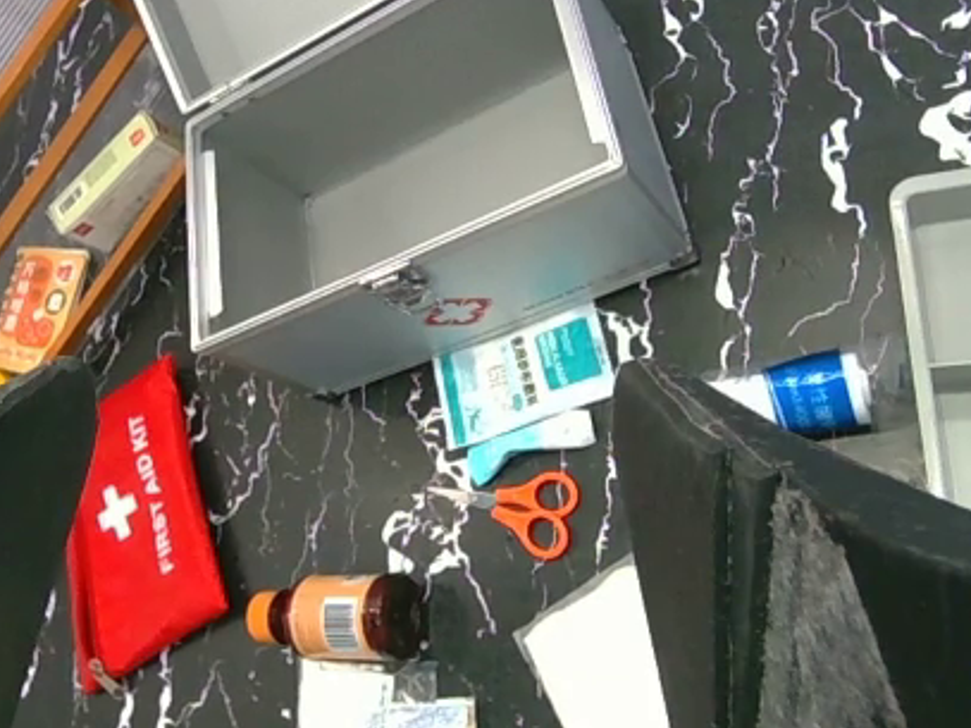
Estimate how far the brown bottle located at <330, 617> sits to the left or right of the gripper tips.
Around 2.8 centimeters to the left.

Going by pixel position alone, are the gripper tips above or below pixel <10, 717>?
In the photo, the gripper tips are above pixel <10, 717>.

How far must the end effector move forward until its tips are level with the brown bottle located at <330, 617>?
Around 9.1 centimeters to go.

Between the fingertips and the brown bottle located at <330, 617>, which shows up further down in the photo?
The brown bottle located at <330, 617> is further down in the photo.

